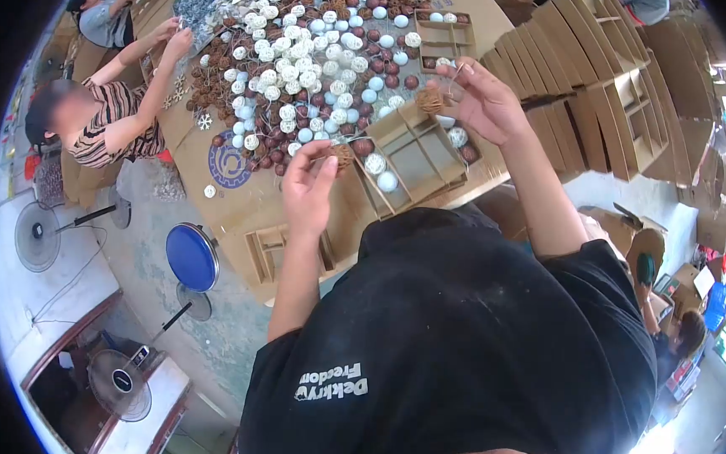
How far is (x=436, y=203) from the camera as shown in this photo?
0.696 meters

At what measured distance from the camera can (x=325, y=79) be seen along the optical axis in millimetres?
587

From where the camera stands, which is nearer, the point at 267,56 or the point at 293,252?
the point at 293,252

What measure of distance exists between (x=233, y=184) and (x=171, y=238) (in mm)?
544

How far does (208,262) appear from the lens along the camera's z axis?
3.070ft

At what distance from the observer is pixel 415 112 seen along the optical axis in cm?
43.8

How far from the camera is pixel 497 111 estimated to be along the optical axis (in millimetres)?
279

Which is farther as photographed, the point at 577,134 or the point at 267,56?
the point at 267,56

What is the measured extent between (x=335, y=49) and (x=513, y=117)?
19.78 inches

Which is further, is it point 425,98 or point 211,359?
point 211,359

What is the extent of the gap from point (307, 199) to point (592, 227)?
107.7 cm

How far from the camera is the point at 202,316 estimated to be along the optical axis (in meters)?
1.716

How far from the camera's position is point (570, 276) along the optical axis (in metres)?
0.223

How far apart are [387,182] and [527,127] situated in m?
0.271

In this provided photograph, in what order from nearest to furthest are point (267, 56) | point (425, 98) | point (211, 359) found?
point (425, 98) < point (267, 56) < point (211, 359)

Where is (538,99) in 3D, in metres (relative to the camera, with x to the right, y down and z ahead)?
(0.390, -0.298, 0.435)

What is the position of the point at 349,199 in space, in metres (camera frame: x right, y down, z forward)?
(-0.038, -0.075, 0.713)

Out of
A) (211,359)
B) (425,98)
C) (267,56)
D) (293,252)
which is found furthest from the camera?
(211,359)

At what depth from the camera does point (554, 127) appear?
424 millimetres

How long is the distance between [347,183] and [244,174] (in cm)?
32.1

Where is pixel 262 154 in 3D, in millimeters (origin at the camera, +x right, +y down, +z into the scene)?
(-289, -208, 682)

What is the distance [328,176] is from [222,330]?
6.613 feet

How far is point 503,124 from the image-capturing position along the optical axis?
0.289m
